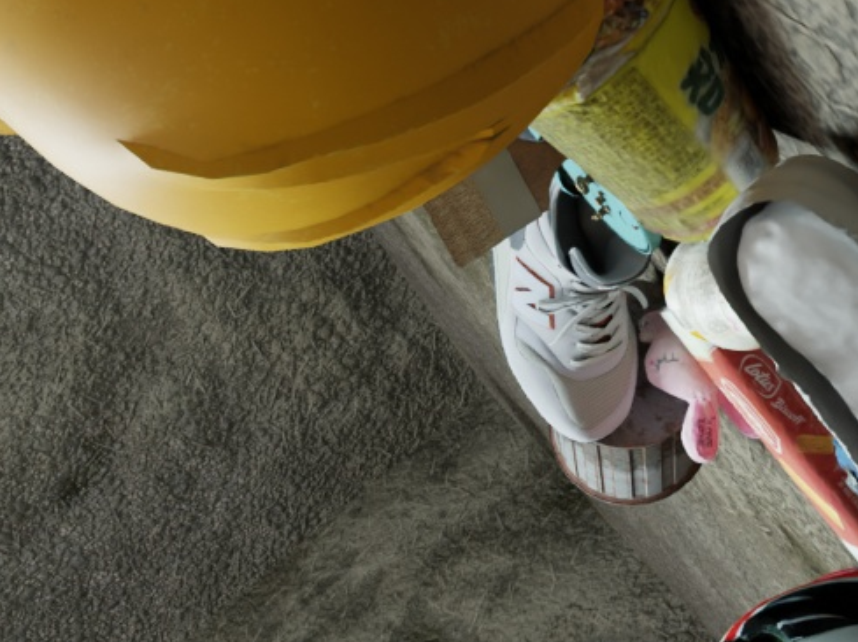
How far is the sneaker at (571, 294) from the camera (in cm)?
102.4
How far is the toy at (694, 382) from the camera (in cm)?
107.6
